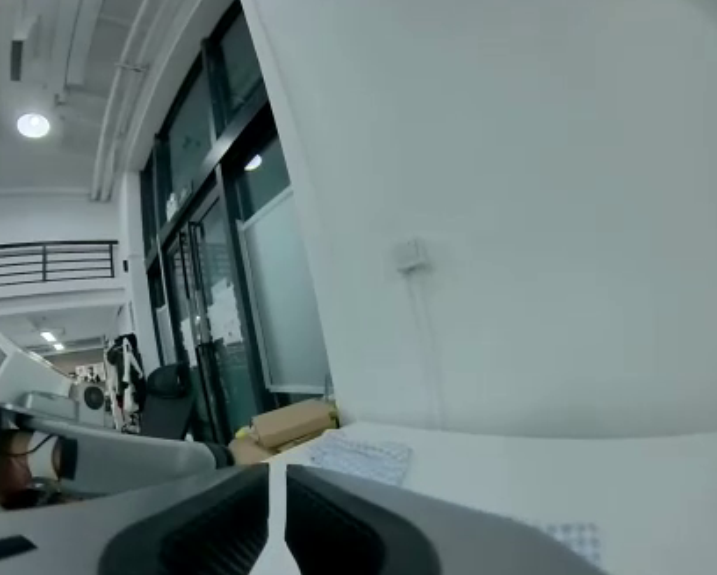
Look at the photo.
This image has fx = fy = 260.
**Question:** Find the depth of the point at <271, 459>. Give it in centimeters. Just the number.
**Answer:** 60

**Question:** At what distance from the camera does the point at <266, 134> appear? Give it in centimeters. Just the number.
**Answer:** 178

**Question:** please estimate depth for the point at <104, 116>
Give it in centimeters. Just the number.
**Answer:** 248

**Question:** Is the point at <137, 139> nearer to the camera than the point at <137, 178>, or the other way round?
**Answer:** point at <137, 139>

